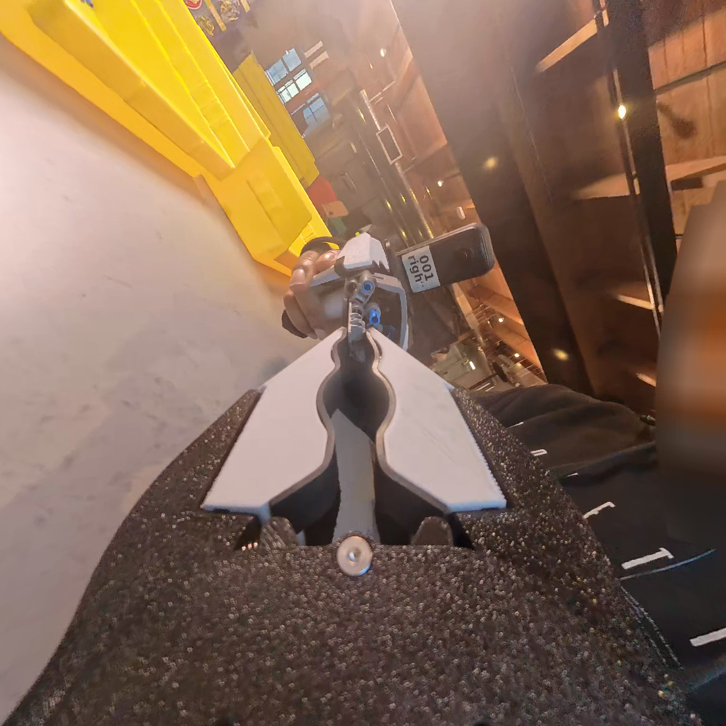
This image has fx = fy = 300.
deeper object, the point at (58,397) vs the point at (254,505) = The point at (58,397)
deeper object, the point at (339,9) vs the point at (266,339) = The point at (339,9)
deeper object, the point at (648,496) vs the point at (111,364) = The point at (648,496)
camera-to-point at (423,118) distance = 4.575 m
